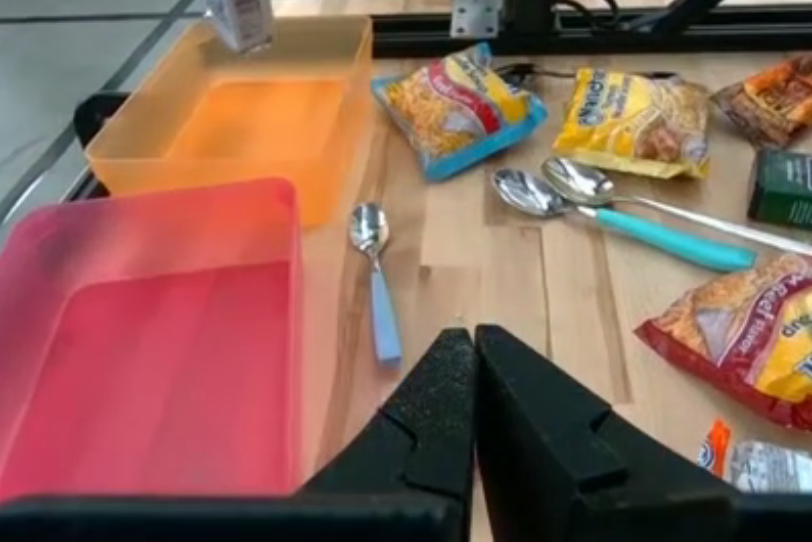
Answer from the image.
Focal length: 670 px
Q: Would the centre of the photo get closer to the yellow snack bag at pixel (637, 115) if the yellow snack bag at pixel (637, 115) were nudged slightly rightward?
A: no
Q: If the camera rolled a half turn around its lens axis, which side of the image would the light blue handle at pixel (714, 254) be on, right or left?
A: left
